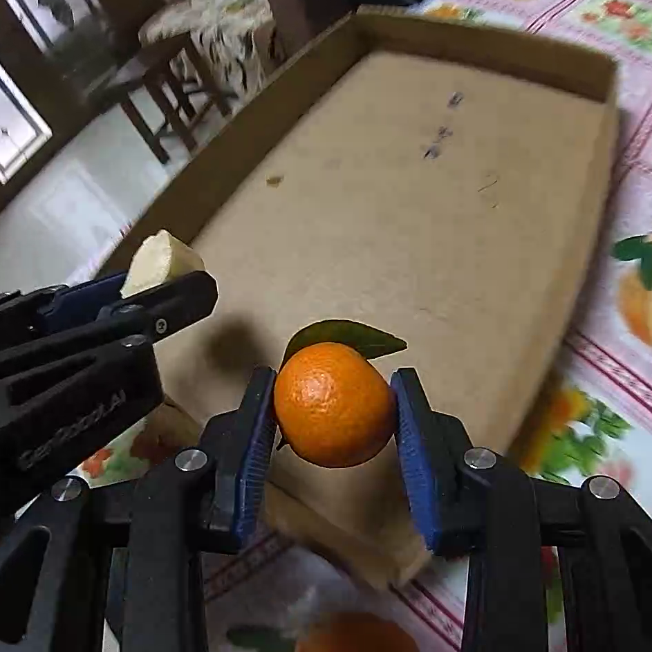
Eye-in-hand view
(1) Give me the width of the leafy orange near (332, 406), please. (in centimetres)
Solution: 3.0 centimetres
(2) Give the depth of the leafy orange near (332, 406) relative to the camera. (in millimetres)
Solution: 99 millimetres
